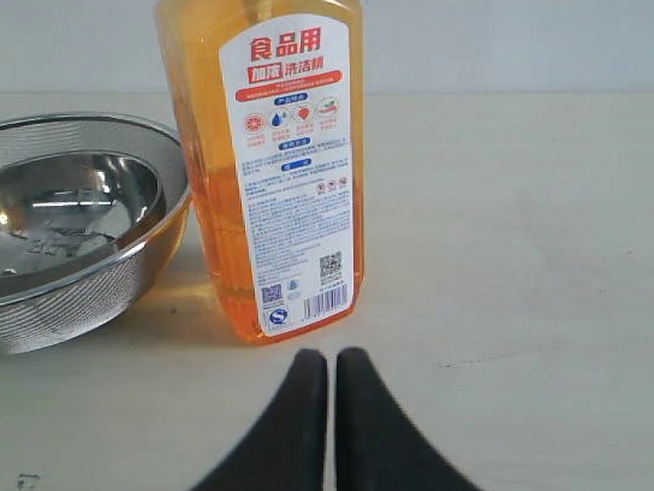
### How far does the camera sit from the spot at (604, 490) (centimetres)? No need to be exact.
Estimated at 26 centimetres.

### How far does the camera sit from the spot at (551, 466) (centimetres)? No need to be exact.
Estimated at 28 centimetres.

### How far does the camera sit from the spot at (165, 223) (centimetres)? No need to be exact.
Estimated at 33 centimetres.

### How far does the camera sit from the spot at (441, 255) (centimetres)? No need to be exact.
Estimated at 41 centimetres.

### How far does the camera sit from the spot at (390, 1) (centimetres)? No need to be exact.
Estimated at 60 centimetres.

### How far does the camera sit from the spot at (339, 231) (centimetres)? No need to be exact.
Estimated at 33 centimetres.

